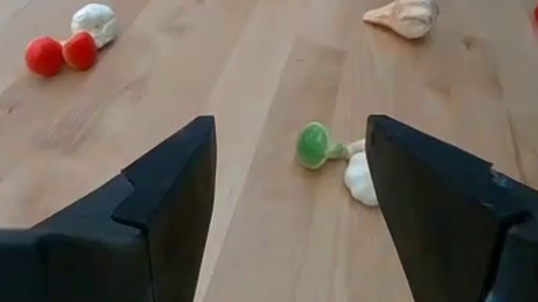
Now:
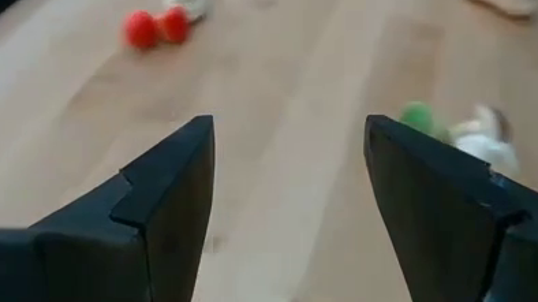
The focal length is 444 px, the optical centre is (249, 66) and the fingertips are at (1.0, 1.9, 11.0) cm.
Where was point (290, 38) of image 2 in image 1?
[199, 63]
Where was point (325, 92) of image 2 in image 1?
[232, 115]
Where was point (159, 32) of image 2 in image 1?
[63, 58]
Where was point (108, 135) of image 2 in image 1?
[3, 167]
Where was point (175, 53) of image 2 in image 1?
[80, 81]
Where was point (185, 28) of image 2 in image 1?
[91, 54]
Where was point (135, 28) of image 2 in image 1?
[39, 54]
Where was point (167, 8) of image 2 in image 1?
[73, 34]
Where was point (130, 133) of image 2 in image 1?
[29, 162]
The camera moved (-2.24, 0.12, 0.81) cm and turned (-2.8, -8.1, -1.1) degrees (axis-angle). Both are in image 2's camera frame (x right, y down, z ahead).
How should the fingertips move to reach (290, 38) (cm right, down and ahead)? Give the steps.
Match in image 1: (199, 63)
Lens distortion: small
Without the rotation = (199, 63) rotated by (2.8, 8.1, 1.1) degrees = (262, 41)
Shift in x = 262 - 290 = -28 px
Pixels from centre = 262 - 249 = 13 px
Depth = (focal length * move right - pixels from centre * move ahead) / shift = (444 * (-2.24) - 13 * 0.81) / (-28) = (-994.56 - 10.53) / (-28) = -1005.09 / (-28) = 35.9 cm
Right of the camera = (x - centre x) * depth / focal length = (290 - 249) * 35.9 / 444 = 3.3 cm
Down from the camera = (y - centre y) * depth / focal length = (38 - 66) * 35.9 / 444 = -2.3 cm
From the fingertips = (right, down, depth) - fingertips = (3.3, -2.3, 35.9) - (1.0, 1.9, 11.0) = (2.3, -4.2, 24.9) cm
If I closed now, would that point be between the fingertips? no
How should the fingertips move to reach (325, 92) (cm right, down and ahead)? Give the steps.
Match in image 1: (232, 115)
Lens distortion: small
Without the rotation = (232, 115) rotated by (2.8, 8.1, 1.1) degrees = (294, 94)
Shift in x = 294 - 325 = -31 px
Pixels from centre = 294 - 249 = 45 px
Depth = (focal length * move right - pixels from centre * move ahead) / shift = (444 * (-2.24) - 45 * 0.81) / (-31) = (-994.56 - 36.45) / (-31) = -1031.01 / (-31) = 33.3 cm
Right of the camera = (x - centre x) * depth / focal length = (325 - 249) * 33.3 / 444 = 5.7 cm
Down from the camera = (y - centre y) * depth / focal length = (92 - 66) * 33.3 / 444 = 1.9 cm
From the fingertips = (right, down, depth) - fingertips = (5.7, 1.9, 33.3) - (1.0, 1.9, 11.0) = (4.7, 0.0, 22.3) cm
If I closed now, would that point be between the fingertips? no
